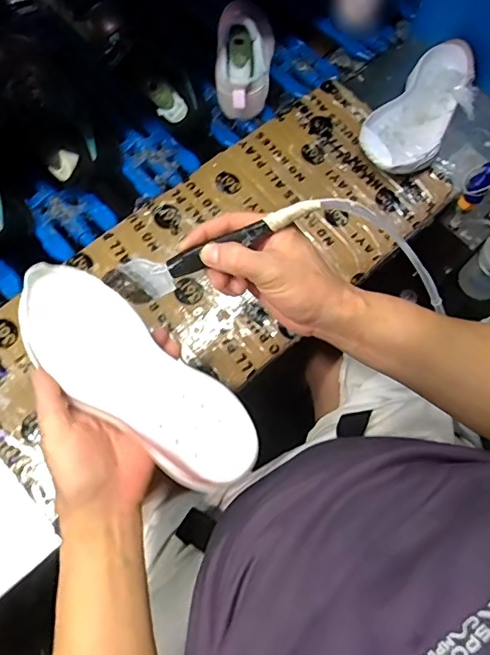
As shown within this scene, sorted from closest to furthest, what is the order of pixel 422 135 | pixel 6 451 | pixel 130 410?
pixel 130 410 < pixel 6 451 < pixel 422 135

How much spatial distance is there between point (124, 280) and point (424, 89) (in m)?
0.54

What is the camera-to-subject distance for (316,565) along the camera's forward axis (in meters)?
0.32

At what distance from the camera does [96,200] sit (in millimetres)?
659

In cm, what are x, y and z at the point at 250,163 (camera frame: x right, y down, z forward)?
(0.8, -21.2, 63.1)

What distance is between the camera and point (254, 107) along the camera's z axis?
27.23 inches

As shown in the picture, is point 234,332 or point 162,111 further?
point 162,111

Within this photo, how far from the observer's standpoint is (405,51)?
28.80 inches

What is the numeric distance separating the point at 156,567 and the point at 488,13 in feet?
3.42

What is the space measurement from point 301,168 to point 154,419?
1.248 ft

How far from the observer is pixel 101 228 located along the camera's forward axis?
25.82 inches

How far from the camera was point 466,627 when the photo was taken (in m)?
0.22

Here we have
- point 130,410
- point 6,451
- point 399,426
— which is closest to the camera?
point 130,410

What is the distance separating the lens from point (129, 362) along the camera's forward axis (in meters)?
0.45

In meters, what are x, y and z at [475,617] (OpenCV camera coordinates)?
(0.097, 0.120, 0.219)

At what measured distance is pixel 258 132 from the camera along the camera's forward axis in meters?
0.65

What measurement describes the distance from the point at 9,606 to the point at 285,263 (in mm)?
512

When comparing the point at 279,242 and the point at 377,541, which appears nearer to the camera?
the point at 377,541

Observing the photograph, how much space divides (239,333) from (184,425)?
0.16 meters

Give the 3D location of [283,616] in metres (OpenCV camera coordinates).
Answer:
(0.023, 0.163, 0.306)

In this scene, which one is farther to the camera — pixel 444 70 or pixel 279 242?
pixel 444 70

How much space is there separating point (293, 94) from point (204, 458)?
541mm

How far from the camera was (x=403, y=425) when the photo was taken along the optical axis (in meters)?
0.58
